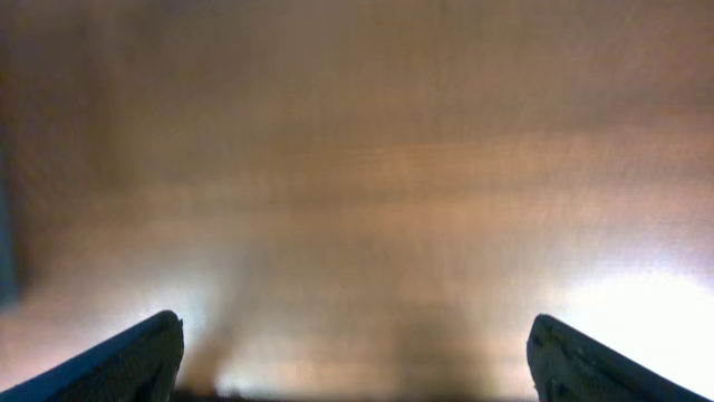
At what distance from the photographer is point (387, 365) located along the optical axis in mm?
451

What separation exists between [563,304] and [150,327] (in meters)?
0.426

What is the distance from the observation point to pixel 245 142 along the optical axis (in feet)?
1.584

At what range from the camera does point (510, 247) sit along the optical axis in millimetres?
405

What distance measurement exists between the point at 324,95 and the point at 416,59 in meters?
0.119

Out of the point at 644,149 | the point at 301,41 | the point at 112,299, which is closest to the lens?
the point at 644,149

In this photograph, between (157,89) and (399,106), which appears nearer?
(399,106)

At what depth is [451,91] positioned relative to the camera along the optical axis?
1.350 ft

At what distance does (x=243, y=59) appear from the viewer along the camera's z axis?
0.477m

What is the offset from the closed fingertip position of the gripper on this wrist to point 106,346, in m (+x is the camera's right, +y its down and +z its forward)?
(-0.049, -0.005, -0.023)

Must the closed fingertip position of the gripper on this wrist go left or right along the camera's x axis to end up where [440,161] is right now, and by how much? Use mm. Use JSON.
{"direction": "right", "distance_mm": 100}

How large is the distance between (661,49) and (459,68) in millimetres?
194

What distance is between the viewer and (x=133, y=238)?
54.1 centimetres

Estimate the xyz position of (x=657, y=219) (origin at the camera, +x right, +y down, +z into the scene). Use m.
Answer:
(0.311, 0.020, 0.366)

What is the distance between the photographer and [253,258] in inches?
19.31

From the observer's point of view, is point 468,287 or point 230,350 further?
point 230,350

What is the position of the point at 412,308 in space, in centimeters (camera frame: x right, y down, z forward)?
(7.1, 13.2, 43.8)

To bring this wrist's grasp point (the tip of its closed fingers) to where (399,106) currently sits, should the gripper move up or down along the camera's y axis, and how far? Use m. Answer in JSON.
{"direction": "up", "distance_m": 0.145}

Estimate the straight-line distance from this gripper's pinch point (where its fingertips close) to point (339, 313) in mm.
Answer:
385

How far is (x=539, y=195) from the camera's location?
39.4cm

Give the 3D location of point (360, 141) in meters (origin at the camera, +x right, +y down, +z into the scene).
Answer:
(0.009, -0.071, 0.442)

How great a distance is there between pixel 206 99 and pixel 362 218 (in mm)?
269

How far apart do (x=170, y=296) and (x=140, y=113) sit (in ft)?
0.892

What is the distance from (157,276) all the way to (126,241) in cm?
7.4

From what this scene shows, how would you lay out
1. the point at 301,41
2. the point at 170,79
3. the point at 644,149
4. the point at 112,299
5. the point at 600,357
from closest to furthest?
the point at 600,357 → the point at 644,149 → the point at 301,41 → the point at 170,79 → the point at 112,299

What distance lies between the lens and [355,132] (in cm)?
44.3
